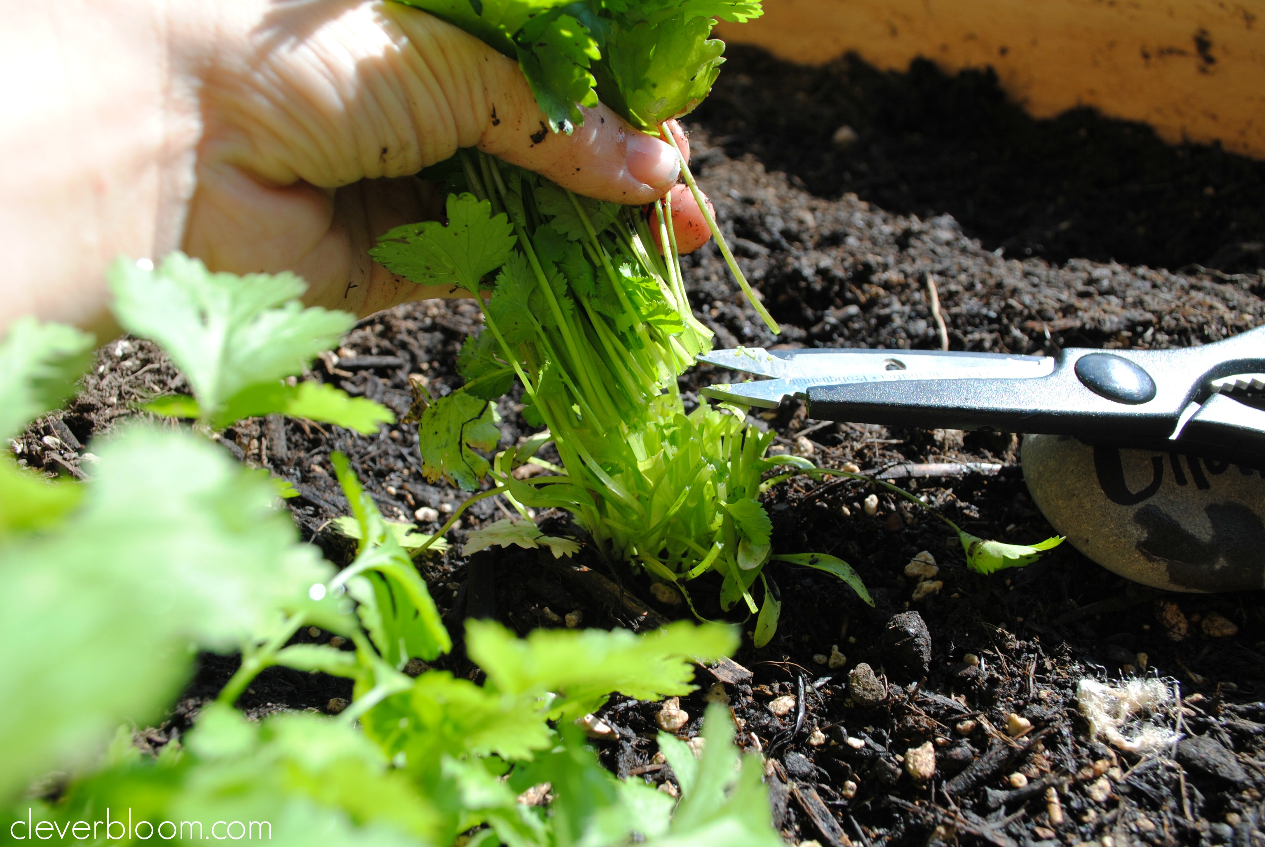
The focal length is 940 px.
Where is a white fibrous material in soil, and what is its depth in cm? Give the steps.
Position in the image: (1125, 712)
Edge pixels: (1076, 694), (1174, 736)
Size in the image = sqrt((1174 - 1076)^2 + (736 - 694)^2) = 107 px
True size ≈ 2.2 cm
Distance = focal length * true size / size in the image = 940 * 2.2 / 107 = 19.3 cm
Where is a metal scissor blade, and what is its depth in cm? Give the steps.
Position in the image: (873, 363)
Edge pixels: (698, 358), (1053, 365)
Size in the image = sqrt((1053 - 698)^2 + (365 - 358)^2) = 355 px
True size ≈ 8.2 cm
Distance = focal length * true size / size in the image = 940 * 8.2 / 355 = 21.7 cm
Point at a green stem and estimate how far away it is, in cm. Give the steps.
Position in the image: (722, 240)
Edge pixels: (662, 127), (776, 334)
Size in the image = sqrt((776 - 662)^2 + (334 - 127)^2) = 236 px
True size ≈ 5.5 cm
Distance = focal length * true size / size in the image = 940 * 5.5 / 236 = 21.9 cm
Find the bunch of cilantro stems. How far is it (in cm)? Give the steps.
Position in the image: (590, 377)
Edge pixels: (453, 164), (753, 612)
Size in the image = sqrt((753 - 453)^2 + (612 - 164)^2) = 539 px
True size ≈ 12.0 cm
Distance = focal length * true size / size in the image = 940 * 12.0 / 539 = 20.9 cm
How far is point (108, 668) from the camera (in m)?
0.094
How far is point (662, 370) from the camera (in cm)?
21.4
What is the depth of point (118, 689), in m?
0.094
